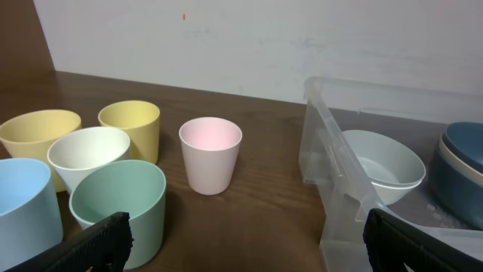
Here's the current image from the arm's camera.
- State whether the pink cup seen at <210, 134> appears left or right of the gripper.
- Left, I think.
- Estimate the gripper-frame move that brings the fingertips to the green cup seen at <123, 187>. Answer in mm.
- Move 124 millimetres to the left, 87 millimetres down and 133 millimetres forward.
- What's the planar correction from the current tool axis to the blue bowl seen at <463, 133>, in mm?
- The sideways and vertical offset from the gripper's axis to the blue bowl seen at <463, 133> is 306 millimetres to the right and 72 millimetres down.
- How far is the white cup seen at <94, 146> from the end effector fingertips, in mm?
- 265 millimetres, roughly.
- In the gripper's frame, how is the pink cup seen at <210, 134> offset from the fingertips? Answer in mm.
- The hand-frame displacement from the fingertips to the pink cup seen at <210, 134> is 46 millimetres to the left, 76 millimetres down and 237 millimetres forward.
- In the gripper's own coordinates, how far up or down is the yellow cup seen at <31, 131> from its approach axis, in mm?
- Shift 56 millimetres down.
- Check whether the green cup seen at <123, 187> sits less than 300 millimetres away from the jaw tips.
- Yes
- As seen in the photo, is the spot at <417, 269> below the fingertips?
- Yes.
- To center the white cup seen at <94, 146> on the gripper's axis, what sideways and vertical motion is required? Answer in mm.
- The sideways and vertical offset from the gripper's axis to the white cup seen at <94, 146> is 178 millimetres to the left and 67 millimetres down.
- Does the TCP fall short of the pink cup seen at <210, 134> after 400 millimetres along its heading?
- No
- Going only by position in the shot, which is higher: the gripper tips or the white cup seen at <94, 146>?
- In the shot, the white cup seen at <94, 146> appears higher than the gripper tips.
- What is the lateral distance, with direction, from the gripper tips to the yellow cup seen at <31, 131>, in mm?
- Close to 264 millimetres to the left.
